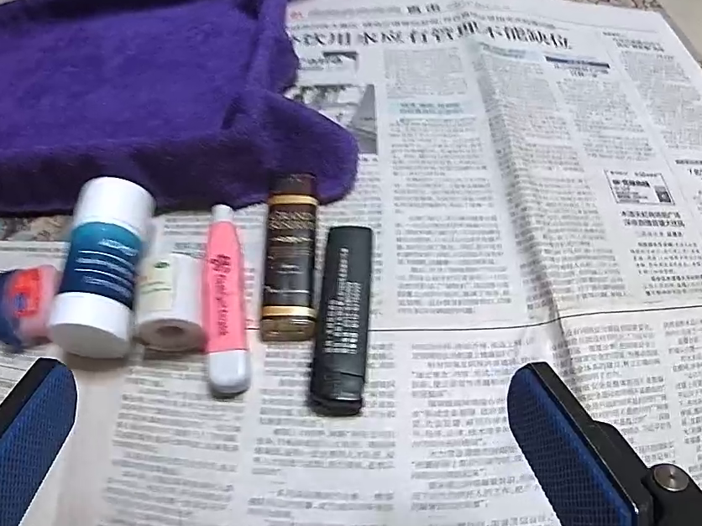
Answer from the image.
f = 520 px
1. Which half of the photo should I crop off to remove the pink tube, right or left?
left
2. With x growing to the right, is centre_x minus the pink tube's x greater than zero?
yes
